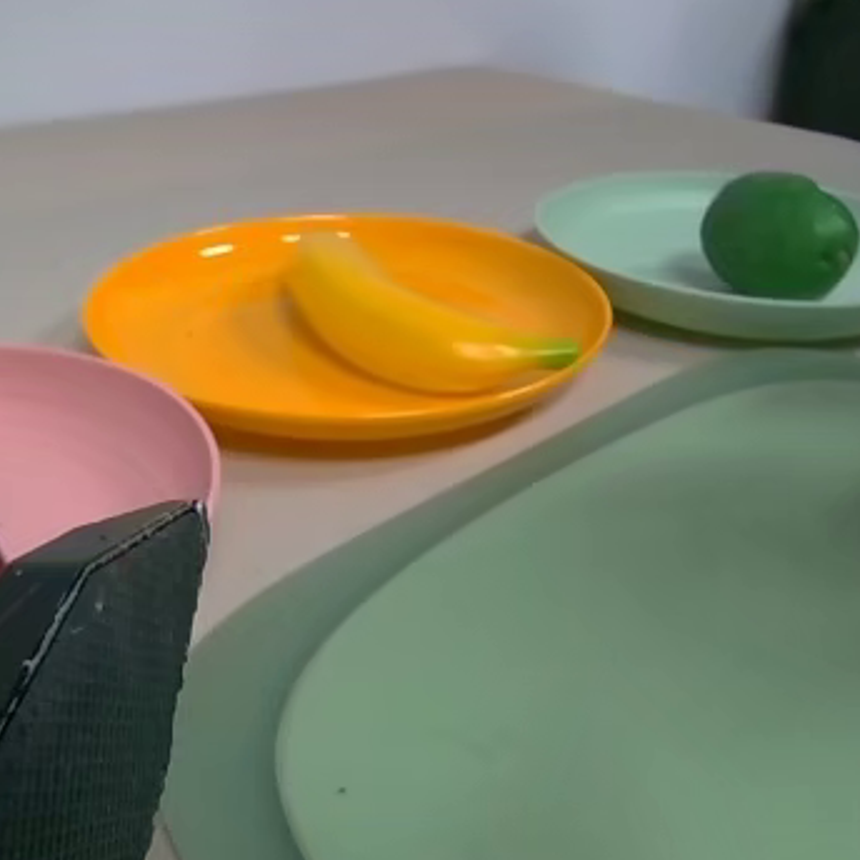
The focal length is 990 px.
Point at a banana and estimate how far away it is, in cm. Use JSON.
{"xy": [398, 336], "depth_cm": 34.4}
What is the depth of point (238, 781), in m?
0.195
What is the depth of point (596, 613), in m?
0.245
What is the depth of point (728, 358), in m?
0.390
